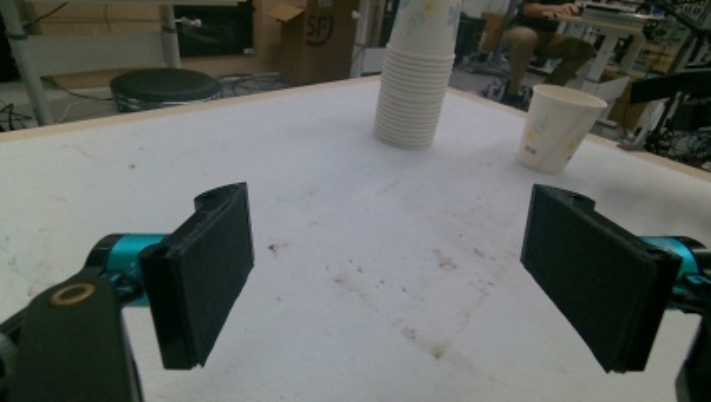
Point x=52, y=42 and point x=396, y=312: which of them is farther from the lens? Use a full sentence.
Answer:
Of point x=52, y=42 and point x=396, y=312, the more remote from the camera is point x=52, y=42.
how far away is point x=304, y=106 from the camera in this shot
(in millimetres) Tell me briefly.
Answer:
The range from the camera to point x=304, y=106 is 483mm.
Which has the larger depth value, point x=274, y=144 or point x=421, y=255? Use a full sentence.
Answer:
Seen from the camera, of point x=274, y=144 and point x=421, y=255 the further one is point x=274, y=144.
depth of point x=34, y=180
(in millimetres) Tell me briefly.
Answer:
The camera depth at point x=34, y=180 is 266mm.
